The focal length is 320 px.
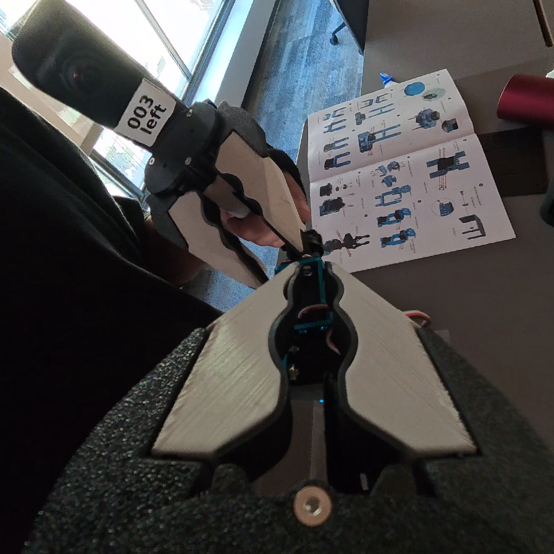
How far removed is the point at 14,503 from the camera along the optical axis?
0.695 feet

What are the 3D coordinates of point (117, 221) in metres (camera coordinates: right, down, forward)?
(-0.169, -0.059, 0.384)

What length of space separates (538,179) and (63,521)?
22.73 inches

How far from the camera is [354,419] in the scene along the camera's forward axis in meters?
0.07

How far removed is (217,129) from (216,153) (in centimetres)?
1.6

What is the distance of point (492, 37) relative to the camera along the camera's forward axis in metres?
1.07

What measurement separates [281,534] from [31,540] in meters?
0.04

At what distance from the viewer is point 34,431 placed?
0.23m

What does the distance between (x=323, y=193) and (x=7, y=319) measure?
474mm

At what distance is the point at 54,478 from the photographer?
0.23m

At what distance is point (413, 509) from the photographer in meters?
0.05

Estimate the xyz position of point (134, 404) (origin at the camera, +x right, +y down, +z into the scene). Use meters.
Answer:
(-0.031, 0.029, 0.075)

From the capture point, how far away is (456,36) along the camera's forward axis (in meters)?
1.15

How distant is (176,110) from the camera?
0.819 feet

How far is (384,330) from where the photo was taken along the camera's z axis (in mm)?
90

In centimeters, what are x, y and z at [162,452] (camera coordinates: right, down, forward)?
(-2.2, 3.5, 6.4)

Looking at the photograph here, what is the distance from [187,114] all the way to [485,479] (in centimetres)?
26.2

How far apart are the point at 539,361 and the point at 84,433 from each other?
44.2cm
